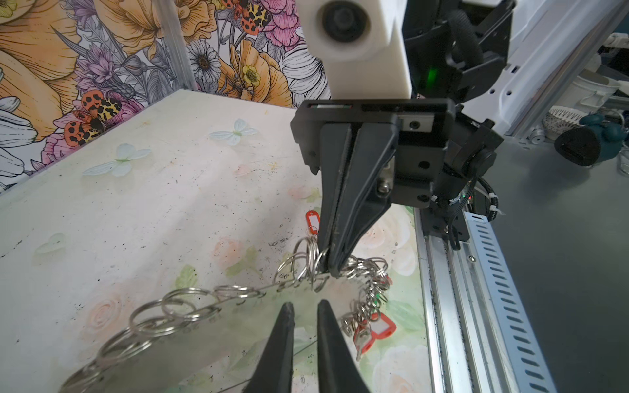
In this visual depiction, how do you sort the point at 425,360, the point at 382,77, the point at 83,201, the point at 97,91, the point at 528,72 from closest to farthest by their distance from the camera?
the point at 382,77 < the point at 425,360 < the point at 528,72 < the point at 83,201 < the point at 97,91

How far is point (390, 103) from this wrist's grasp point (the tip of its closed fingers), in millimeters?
122

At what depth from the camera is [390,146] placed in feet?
0.40

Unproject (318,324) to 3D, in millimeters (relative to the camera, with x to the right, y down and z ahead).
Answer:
(5, 48, 84)

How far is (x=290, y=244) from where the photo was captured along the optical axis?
0.34m

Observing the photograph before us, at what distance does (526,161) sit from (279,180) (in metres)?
0.58

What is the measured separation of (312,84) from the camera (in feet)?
2.21

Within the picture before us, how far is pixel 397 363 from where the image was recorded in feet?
0.81

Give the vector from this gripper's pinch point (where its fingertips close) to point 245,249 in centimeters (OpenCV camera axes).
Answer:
(-9.2, 3.5, 24.1)

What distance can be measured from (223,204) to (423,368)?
356mm

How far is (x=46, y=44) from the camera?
1.407ft

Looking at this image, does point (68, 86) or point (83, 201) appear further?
point (68, 86)

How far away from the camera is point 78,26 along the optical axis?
1.544 ft

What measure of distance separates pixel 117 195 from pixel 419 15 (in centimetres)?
50.0

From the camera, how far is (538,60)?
275mm

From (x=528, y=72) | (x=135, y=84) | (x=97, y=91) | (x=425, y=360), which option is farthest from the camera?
(x=135, y=84)

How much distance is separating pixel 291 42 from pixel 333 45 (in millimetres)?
611

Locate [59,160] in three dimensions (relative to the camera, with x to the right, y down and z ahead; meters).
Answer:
(-0.543, -0.059, 0.484)

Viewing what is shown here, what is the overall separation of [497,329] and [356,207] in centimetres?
30.5

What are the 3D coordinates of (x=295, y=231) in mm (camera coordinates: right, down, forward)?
(-18, 64, 362)

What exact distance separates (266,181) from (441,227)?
32.1 centimetres

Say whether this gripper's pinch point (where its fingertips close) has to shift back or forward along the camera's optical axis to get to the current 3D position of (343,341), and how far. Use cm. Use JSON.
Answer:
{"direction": "back", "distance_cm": 2.2}

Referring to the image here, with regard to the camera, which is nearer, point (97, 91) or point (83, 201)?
point (83, 201)

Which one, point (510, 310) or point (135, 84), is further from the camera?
point (135, 84)

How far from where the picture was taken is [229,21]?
625 mm

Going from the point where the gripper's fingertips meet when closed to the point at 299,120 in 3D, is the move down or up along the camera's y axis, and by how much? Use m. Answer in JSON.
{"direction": "up", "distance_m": 0.094}

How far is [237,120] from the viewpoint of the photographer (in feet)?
1.95
